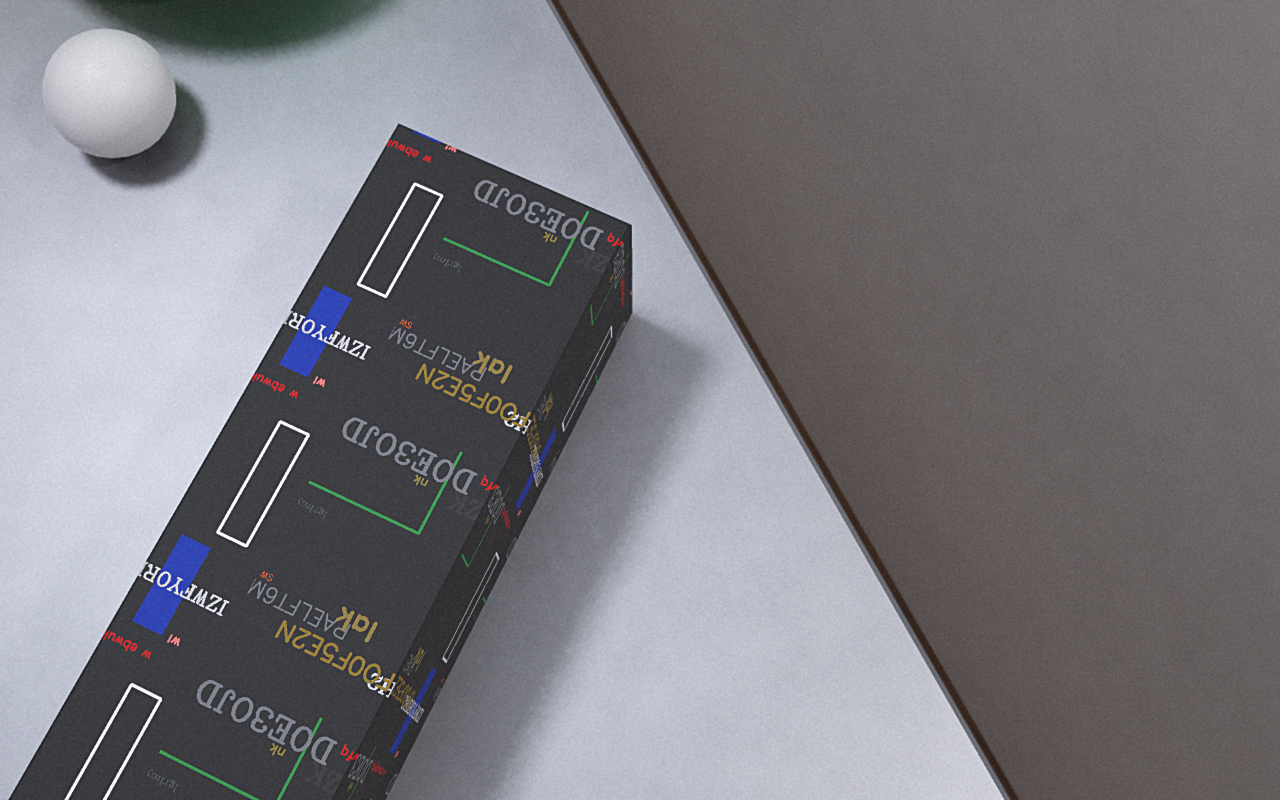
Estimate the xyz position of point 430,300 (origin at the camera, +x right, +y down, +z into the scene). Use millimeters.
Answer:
(-56, -27, 427)

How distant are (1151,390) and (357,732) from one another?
509 millimetres

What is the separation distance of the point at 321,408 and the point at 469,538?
0.053 m

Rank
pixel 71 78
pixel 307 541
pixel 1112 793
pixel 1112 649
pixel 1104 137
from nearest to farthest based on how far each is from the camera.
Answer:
pixel 307 541, pixel 71 78, pixel 1104 137, pixel 1112 649, pixel 1112 793

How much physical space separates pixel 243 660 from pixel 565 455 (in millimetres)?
125

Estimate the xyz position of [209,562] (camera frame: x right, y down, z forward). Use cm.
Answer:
(-11.0, 4.1, 40.5)

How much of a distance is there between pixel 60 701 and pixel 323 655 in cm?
11.2

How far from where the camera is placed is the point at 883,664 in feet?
1.528

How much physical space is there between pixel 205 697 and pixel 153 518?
0.100 metres

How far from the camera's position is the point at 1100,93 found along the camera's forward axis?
2.273 feet

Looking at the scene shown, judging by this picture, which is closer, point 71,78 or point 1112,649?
point 71,78

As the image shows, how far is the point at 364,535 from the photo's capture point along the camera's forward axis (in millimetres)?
408

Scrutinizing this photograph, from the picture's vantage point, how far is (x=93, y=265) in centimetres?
50.4

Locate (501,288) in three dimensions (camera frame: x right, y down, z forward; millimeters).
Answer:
(-37, -30, 428)

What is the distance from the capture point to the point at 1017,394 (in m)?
0.946

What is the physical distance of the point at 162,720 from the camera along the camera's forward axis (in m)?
0.393

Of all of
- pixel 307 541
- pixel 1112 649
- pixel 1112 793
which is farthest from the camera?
pixel 1112 793

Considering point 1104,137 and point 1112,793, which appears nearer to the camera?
point 1104,137

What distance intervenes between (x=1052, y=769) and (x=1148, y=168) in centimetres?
68.5

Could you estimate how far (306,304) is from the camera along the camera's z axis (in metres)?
0.427

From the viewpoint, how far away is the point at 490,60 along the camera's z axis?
52.6 cm

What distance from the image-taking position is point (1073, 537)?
0.968m
